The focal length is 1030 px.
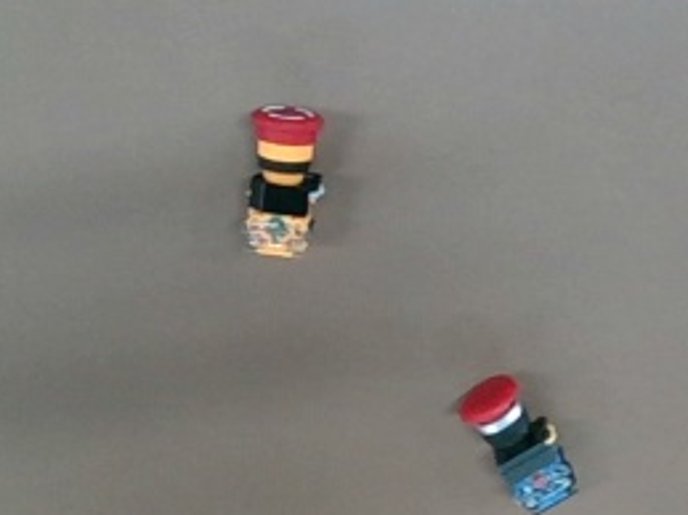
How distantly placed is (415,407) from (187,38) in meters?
0.244

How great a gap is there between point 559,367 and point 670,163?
0.134 m

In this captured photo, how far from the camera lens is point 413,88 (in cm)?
55.9

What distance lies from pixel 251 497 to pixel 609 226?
0.268 metres

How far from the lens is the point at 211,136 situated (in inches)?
22.69

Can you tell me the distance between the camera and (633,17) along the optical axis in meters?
0.539

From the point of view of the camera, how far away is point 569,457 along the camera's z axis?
604 mm

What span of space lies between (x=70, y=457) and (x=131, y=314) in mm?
100

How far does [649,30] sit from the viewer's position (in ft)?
1.771

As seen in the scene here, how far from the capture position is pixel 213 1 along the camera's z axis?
559mm

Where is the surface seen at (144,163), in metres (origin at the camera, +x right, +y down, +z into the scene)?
(-0.108, -0.052, 0.583)

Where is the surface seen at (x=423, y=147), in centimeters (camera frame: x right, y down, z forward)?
(4.5, -6.0, 56.7)

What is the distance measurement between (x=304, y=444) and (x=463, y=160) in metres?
0.194

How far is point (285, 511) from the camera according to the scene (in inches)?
24.73

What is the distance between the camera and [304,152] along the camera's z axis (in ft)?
1.791

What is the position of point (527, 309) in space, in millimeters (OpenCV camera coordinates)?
(106, 30, 584)

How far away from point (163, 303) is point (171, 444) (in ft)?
0.287

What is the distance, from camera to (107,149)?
22.97 inches
